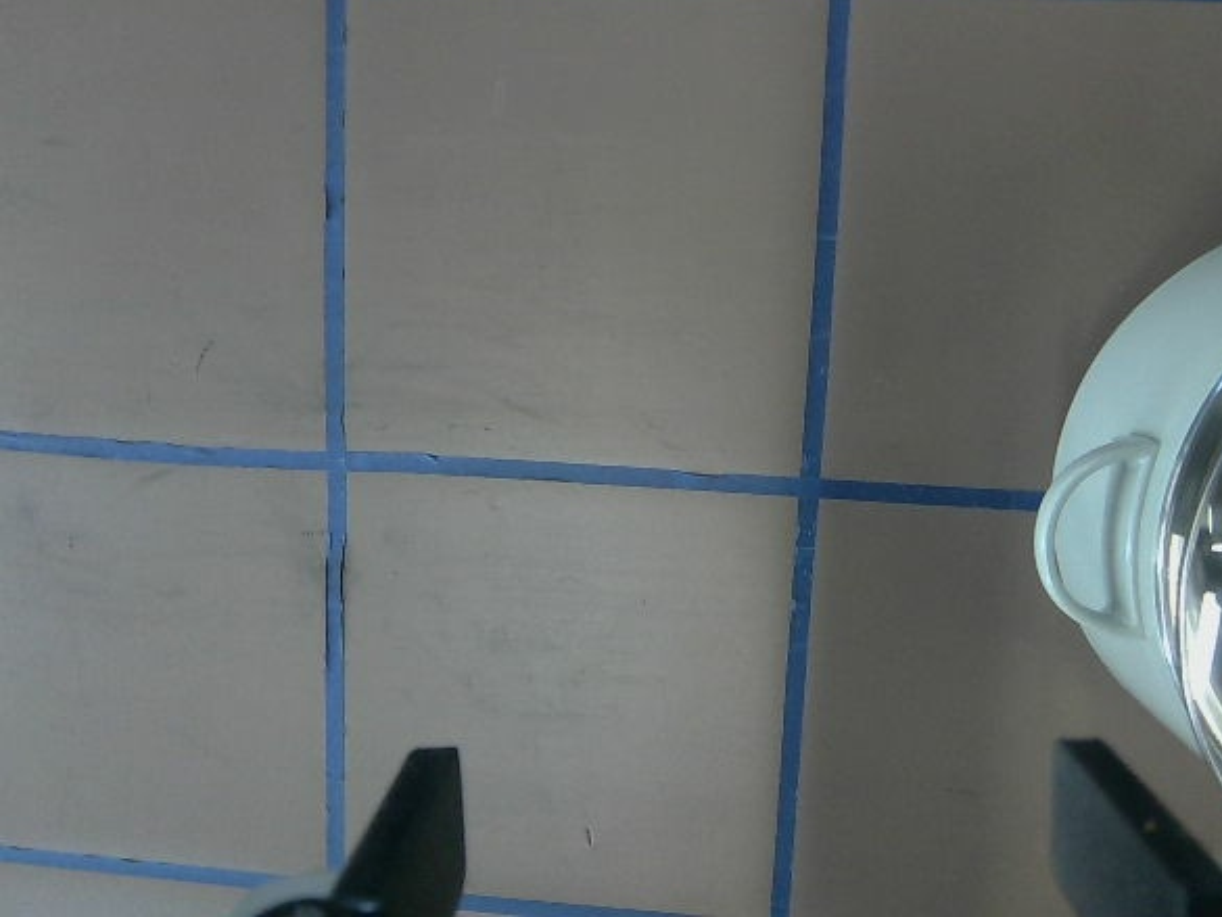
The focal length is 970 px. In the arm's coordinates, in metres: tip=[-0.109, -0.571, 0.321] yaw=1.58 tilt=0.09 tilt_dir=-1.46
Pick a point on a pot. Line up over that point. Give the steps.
Pot: at (1118, 521)
Spot straight below the gripper: (756, 462)
Gap right in the picture ≈ 0.132 m
Gap up in the picture ≈ -0.003 m
Picture right, in the arm's axes = (cos(yaw), sin(yaw)) = (cos(1.58), sin(1.58)) = (-0.009, 1.000)
Picture up, in the arm's axes = (-sin(yaw), cos(yaw)) = (-1.000, -0.009)
Move = gap right · picture right + gap up · picture up = 0.132 · (-0.009, 1.000) + (-0.003) · (-1.000, -0.009) = (0.002, 0.132) m
New position = tip + move = (-0.109, -0.571) + (0.002, 0.132) = (-0.107, -0.439) m
Distance to move = √(0.002² + 0.132²) = 0.132 m
Lined up already (within 0.02 m)? 0.132 ≥ 0.02, so no
